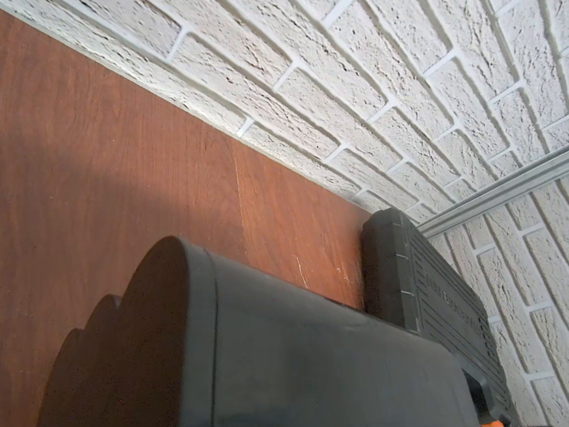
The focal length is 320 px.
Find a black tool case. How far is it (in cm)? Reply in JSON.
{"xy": [419, 295], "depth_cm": 48.0}
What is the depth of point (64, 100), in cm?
29.8
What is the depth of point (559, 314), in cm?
62.6
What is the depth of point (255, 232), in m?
0.407
